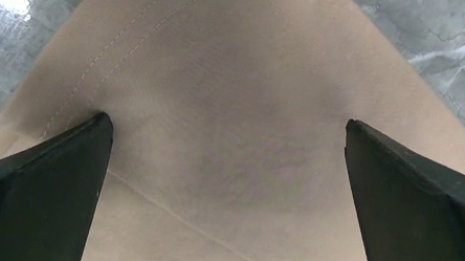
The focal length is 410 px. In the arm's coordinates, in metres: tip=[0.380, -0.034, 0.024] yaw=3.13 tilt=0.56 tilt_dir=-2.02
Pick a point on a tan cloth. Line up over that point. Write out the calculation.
Tan cloth: at (228, 60)
Going straight down, the gripper lands at: (220, 114)
Gap right in the picture: about 0.003 m
Gap up in the picture: about 0.023 m
Picture right, in the arm's axes = (cos(yaw), sin(yaw)) = (cos(3.13), sin(3.13)) = (-1.000, 0.012)
Picture up, in the arm's axes = (-sin(yaw), cos(yaw)) = (-0.012, -1.000)
Move = gap right * picture right + gap up * picture up = 0.003 * (-1.000, 0.012) + 0.023 * (-0.012, -1.000) = (-0.003, -0.023) m
New position = tip + move = (0.380, -0.034) + (-0.003, -0.023) = (0.377, -0.057) m
Length of the move = sqrt((-0.003)^2 + (-0.023)^2) = 0.023 m
Lined up to begin with (within 0.02 m)? 0.023 >= 0.02, so no
